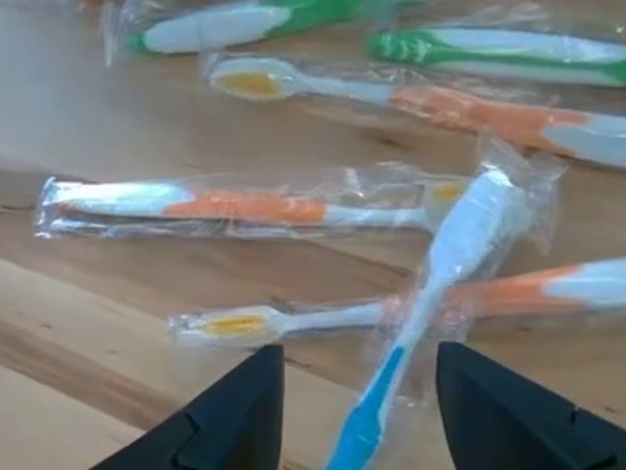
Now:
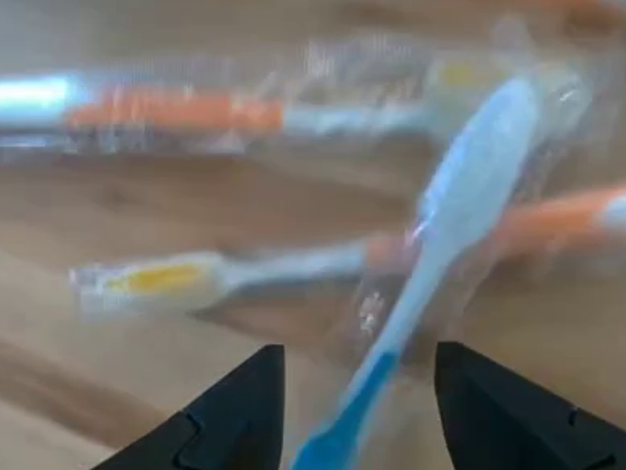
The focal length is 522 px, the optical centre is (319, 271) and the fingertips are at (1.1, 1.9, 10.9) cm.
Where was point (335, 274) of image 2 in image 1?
[359, 323]
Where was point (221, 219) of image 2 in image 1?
[276, 283]
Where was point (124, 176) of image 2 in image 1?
[207, 251]
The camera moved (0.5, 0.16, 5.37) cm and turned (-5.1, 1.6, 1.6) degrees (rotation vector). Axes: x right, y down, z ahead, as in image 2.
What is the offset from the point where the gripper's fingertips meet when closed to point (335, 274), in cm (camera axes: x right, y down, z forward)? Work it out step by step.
Same point in image 1: (359, 323)
Lens distortion: small
Without the rotation = (359, 323) rotated by (5.1, -1.6, -1.6) degrees = (345, 275)
Parallax in x = 345 - 335 = 10 px
Pixels from centre = 345 - 319 = 26 px
Depth = (focal length × move right - pixels from centre × move ahead) / parallax = (522 × 0.5 - 26 × 5.37) / 10 = (261 - 139.62) / 10 = 121.38 / 10 = 12.1 cm
Right of the camera = (x - centre x) × depth / focal length = (335 - 319) × 12.1 / 522 = 0.4 cm
Down from the camera = (y - centre y) × depth / focal length = (274 - 271) × 12.1 / 522 = 0.1 cm
From the fingertips = (right, down, depth) - fingertips = (0.4, 0.1, 12.1) - (1.1, 1.9, 10.9) = (-0.7, -1.8, 1.2) cm
Between the fingers? no
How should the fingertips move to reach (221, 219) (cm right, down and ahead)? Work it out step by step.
Same point in image 1: (276, 283)
Lens distortion: small
Without the rotation = (276, 283) rotated by (5.1, -1.6, -1.6) degrees = (261, 238)
Parallax in x = 261 - 221 = 40 px
Pixels from centre = 261 - 319 = -58 px
Depth = (focal length × move right - pixels from centre × move ahead) / parallax = (522 × 0.5 - (-58) × 5.37) / 40 = (261 - (-311.46)) / 40 = 572.46 / 40 = 14.3 cm
Right of the camera = (x - centre x) × depth / focal length = (221 - 319) × 14.3 / 522 = -2.7 cm
Down from the camera = (y - centre y) × depth / focal length = (219 - 271) × 14.3 / 522 = -1.4 cm
From the fingertips = (right, down, depth) - fingertips = (-2.7, -1.4, 14.3) - (1.1, 1.9, 10.9) = (-3.8, -3.3, 3.4) cm
Between the fingers? no
